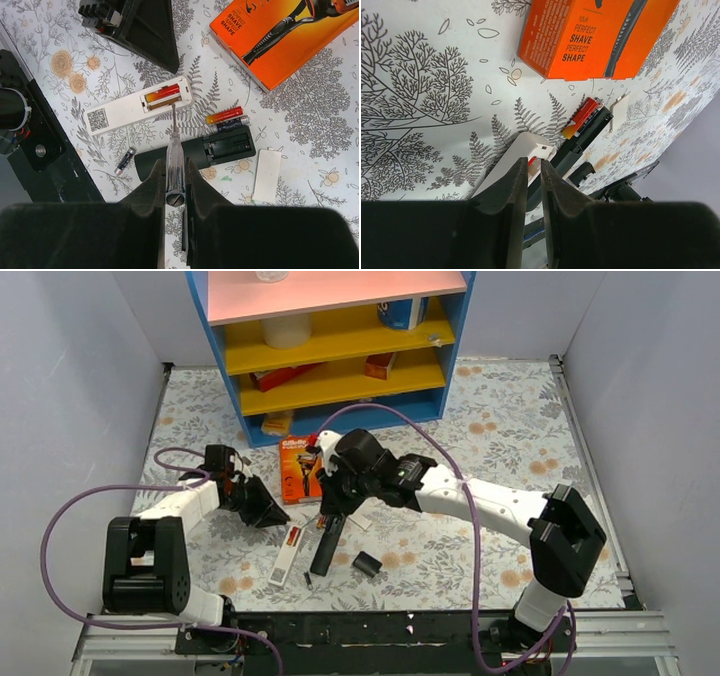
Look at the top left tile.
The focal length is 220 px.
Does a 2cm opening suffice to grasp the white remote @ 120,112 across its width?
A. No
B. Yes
A. No

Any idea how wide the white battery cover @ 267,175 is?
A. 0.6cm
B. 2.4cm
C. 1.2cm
B. 2.4cm

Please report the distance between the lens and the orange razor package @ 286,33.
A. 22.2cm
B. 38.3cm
A. 22.2cm

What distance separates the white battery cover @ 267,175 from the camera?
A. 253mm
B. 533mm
A. 253mm

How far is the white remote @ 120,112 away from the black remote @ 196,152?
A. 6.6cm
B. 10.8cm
B. 10.8cm

